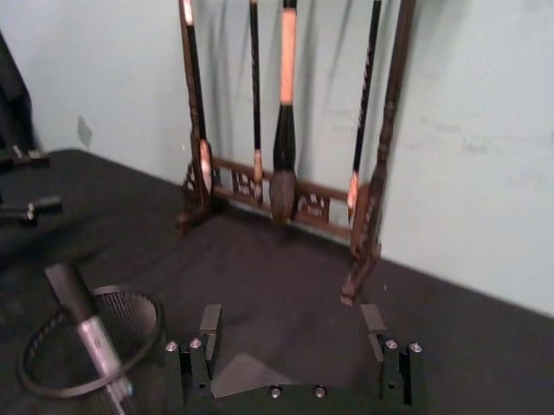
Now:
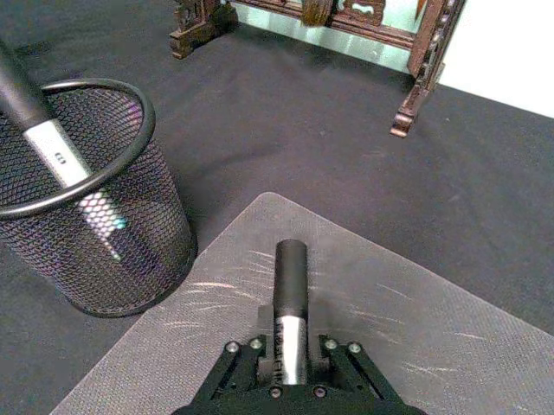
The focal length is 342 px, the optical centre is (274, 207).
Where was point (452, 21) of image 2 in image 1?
[371, 226]
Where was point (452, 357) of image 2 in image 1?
out of view
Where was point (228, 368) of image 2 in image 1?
on the gripper
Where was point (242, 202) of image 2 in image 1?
[222, 364]
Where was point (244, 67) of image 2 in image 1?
[231, 243]
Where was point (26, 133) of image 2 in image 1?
[77, 325]
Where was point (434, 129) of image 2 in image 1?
[374, 297]
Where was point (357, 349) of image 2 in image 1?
out of view
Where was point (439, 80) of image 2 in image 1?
[379, 255]
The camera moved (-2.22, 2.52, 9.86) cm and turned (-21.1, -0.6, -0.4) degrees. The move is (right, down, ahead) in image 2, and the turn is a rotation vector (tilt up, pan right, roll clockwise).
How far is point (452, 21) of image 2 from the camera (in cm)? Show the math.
In image 1: (371, 226)
Lens distortion: small
Corrected for the turn = (371, 226) rotated by (21.1, 0.6, 0.4) degrees = (380, 97)
Shift in y = 97 - 21 = 76 px
Pixels from centre = 97 - 207 = -110 px
Depth = (focal length * move down - pixels from centre * move ahead) / shift = (342 * 2.52 - (-110) * 9.86) / 76 = (861.84 - (-1084.6)) / 76 = 1946.44 / 76 = 25.6 cm
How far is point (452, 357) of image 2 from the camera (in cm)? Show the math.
In image 1: out of view, so can't triangulate
Estimated depth ~ 17.4 cm
